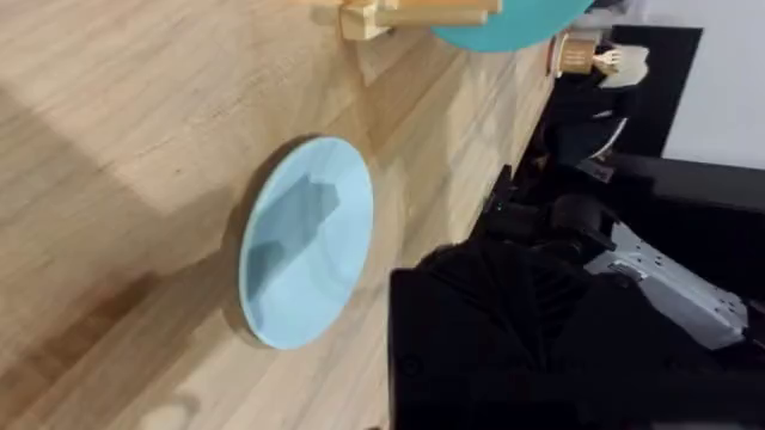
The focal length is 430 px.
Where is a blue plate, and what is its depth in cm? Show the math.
Position in the image: (308, 225)
Endpoints: (279, 347), (332, 137)
Apparent span = √((332 − 279)² + (347 − 137)²) = 217 px
Actual span ≈ 11.1 cm
Distance = focal length × actual span ÷ apparent span = 430 × 11.1 ÷ 217 = 22.0 cm
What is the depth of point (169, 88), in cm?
14.7
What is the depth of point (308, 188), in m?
0.221
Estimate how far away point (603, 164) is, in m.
2.063
